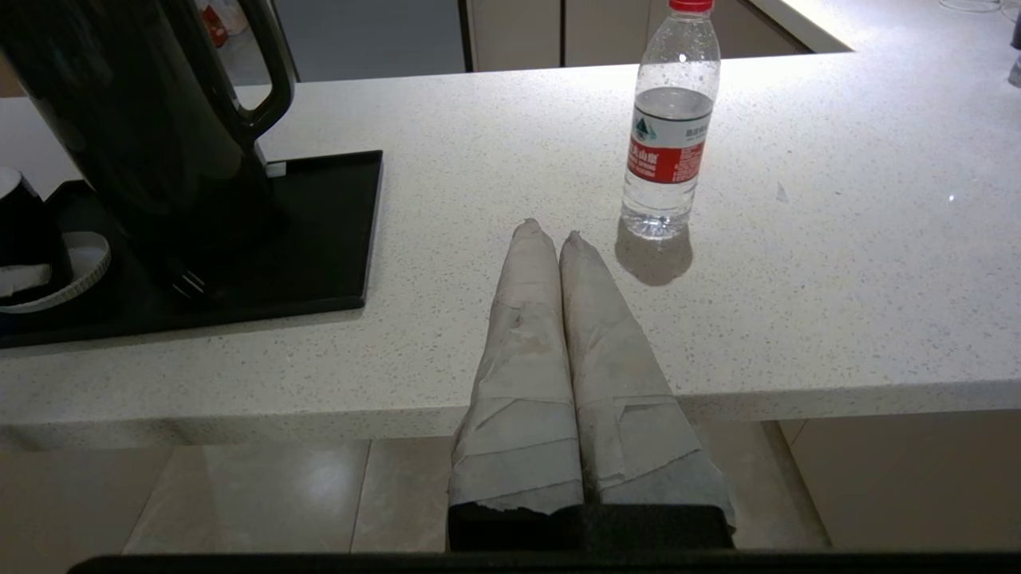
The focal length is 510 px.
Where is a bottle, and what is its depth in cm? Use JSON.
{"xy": [669, 135], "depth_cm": 39.5}
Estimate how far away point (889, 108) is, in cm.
61.3
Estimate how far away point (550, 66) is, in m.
1.788
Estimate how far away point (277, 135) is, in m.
0.645
